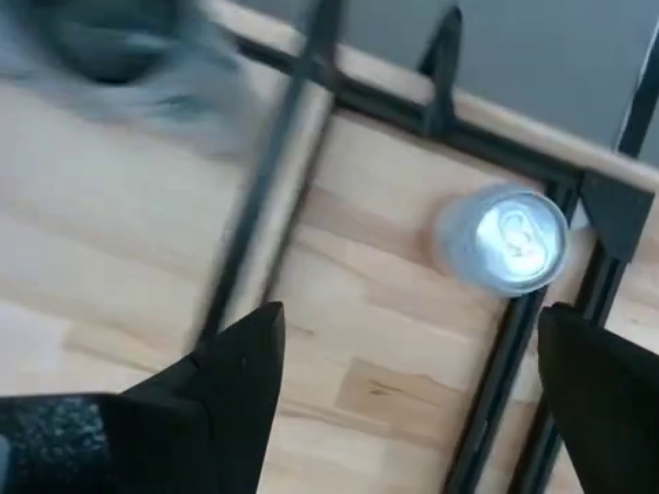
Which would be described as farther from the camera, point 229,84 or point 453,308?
point 453,308

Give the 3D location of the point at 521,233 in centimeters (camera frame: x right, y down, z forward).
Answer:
(10.3, -0.7, 22.8)

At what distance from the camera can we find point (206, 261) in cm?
30.9

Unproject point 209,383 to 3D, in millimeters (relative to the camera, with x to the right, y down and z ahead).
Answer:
(-18, 20, 68)

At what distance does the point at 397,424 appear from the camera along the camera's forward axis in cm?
35.2

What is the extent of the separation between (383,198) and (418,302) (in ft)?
0.284

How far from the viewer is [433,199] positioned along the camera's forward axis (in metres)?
0.343

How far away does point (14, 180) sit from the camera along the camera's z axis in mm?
311

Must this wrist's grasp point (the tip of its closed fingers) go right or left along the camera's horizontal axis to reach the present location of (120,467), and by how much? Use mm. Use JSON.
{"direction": "left", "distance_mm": 43}

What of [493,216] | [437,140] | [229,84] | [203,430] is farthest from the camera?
[437,140]

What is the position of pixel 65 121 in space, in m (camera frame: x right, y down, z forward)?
(-0.172, -0.082, 0.308)

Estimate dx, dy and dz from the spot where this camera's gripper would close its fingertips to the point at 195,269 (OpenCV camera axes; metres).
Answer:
(-0.111, -0.004, 0.202)

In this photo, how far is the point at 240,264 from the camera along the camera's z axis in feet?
1.004

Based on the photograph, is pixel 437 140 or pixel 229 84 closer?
pixel 229 84

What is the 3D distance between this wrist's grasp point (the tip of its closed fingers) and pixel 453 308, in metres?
0.252

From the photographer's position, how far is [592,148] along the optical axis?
34.2 cm

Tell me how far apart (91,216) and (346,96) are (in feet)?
0.635

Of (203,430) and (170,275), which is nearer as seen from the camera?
(203,430)

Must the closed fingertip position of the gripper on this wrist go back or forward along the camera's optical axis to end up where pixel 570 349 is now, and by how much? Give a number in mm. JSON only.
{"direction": "back", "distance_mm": 24}

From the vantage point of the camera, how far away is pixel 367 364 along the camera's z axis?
1.151ft

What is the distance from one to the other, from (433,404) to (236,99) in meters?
0.272

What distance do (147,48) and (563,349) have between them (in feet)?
1.022

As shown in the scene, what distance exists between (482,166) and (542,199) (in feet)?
0.389

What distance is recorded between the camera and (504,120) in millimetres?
341

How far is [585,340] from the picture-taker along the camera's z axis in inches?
3.11

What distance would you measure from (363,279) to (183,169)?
0.152 meters

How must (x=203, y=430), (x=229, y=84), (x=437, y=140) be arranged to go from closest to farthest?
(x=203, y=430), (x=229, y=84), (x=437, y=140)
